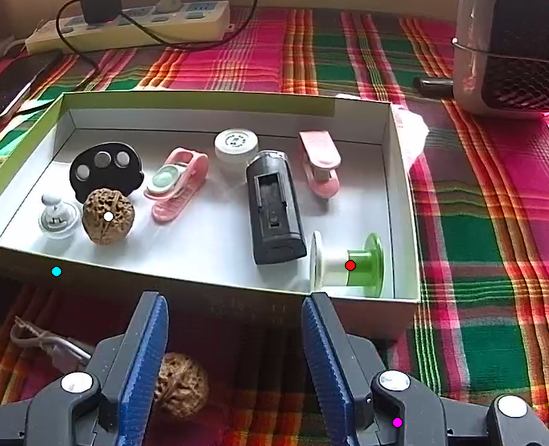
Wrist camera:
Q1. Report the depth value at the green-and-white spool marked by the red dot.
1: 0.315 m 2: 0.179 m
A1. 2

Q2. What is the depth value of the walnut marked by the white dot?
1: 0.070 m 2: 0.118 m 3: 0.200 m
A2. 3

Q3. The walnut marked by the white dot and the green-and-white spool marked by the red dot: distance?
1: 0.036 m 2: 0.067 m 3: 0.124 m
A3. 3

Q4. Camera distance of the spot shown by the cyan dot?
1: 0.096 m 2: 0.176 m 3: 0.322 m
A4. 2

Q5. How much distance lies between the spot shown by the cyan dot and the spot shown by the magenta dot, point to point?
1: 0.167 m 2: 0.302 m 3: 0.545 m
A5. 1

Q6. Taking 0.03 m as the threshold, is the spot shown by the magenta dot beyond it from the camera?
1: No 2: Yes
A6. 2

